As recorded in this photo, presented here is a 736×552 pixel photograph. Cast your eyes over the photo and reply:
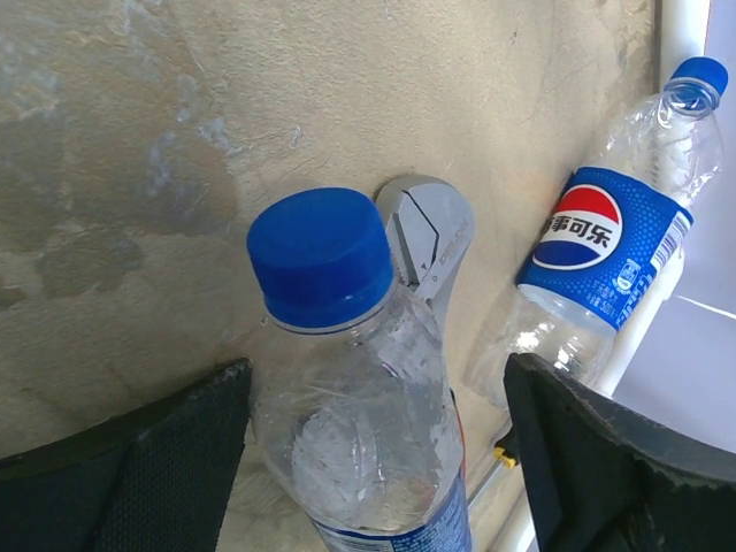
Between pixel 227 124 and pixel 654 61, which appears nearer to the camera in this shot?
pixel 227 124

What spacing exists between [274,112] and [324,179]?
0.026 m

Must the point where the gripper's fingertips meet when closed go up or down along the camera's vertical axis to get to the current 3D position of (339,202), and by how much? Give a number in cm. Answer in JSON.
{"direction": "up", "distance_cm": 4.2}

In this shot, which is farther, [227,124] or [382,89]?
[382,89]

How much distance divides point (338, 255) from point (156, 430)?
0.046 m

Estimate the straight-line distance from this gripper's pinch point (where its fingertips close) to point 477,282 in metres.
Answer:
0.107

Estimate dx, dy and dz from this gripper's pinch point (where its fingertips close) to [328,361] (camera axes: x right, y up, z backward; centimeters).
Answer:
(-1.5, 0.5, 2.9)

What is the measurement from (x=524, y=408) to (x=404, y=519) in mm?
45

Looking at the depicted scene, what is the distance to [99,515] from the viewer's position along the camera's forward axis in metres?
0.073

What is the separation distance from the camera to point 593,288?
0.792ft

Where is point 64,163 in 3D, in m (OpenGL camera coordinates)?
(-0.057, 0.021, -0.099)

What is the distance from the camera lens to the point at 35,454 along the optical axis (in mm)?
82

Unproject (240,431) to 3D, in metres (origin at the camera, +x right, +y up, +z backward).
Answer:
(-0.034, -0.042, -0.137)

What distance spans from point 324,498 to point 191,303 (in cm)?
6.1

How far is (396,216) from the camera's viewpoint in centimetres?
16.0

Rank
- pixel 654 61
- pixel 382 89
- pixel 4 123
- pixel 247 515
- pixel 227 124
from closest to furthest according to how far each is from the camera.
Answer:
pixel 4 123, pixel 227 124, pixel 382 89, pixel 247 515, pixel 654 61

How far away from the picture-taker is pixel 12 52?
88mm

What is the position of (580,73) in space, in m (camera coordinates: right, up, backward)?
(0.105, 0.100, -0.235)

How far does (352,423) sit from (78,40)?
9.6 cm

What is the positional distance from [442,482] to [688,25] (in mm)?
291

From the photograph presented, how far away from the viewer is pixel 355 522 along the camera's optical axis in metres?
0.131

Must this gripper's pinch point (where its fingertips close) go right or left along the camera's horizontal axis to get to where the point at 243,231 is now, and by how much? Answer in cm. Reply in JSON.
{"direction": "left", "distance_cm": 3.8}

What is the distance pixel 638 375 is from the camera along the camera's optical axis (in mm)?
564

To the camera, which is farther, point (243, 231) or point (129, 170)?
point (243, 231)

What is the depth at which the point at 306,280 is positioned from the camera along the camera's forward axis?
103 millimetres

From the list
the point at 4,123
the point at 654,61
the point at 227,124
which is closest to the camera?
the point at 4,123

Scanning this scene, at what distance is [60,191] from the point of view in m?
0.100
